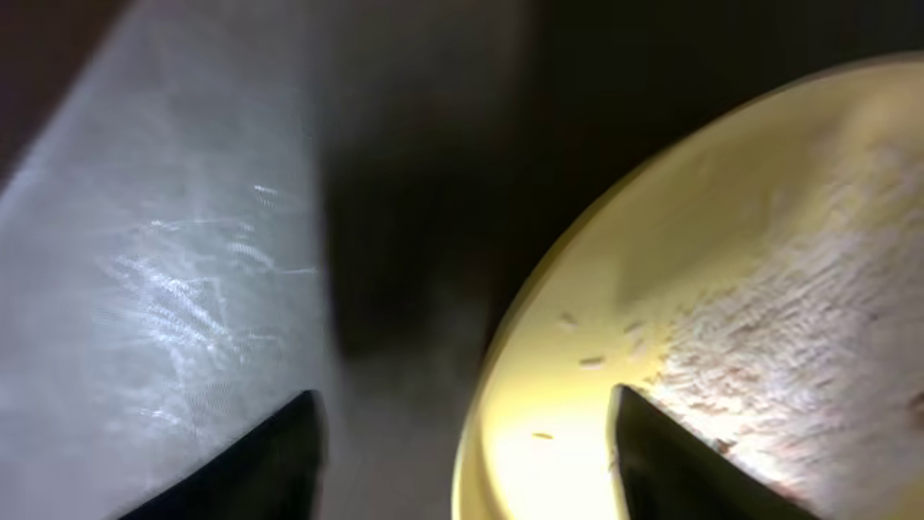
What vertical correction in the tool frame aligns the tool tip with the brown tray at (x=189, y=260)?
0.030 m up
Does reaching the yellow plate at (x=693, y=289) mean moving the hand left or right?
right
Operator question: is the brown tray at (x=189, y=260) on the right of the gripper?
no
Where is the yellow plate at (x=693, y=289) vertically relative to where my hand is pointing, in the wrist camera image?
0.023 m up
